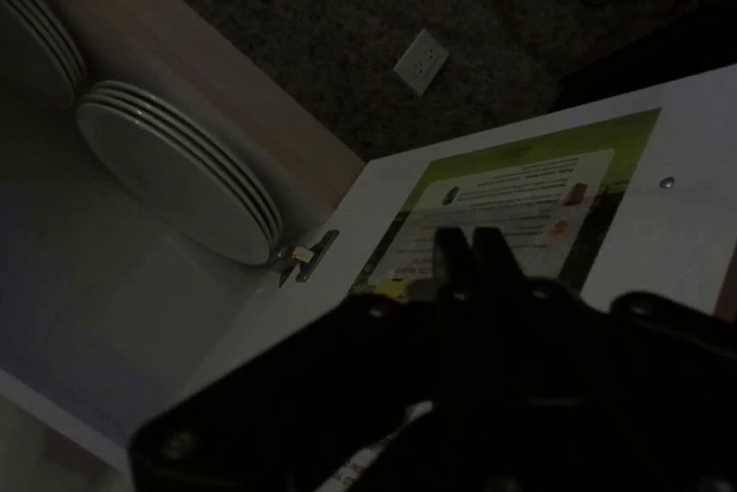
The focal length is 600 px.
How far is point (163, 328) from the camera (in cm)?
81.1
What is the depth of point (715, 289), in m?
0.25
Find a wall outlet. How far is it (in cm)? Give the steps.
Location: (423, 63)
Edge pixels: (405, 51), (437, 74)
Apparent span = √((437 − 405)² + (74 − 51)²) = 39 px
Real span ≈ 7.0 cm
Distance = focal length × real span ÷ apparent span = 600 × 7.0 ÷ 39 = 107.7 cm
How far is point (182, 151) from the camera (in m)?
0.60
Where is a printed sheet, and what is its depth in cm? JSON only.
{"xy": [514, 189], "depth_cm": 41.4}
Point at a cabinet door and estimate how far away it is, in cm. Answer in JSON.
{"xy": [726, 139], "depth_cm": 30.4}
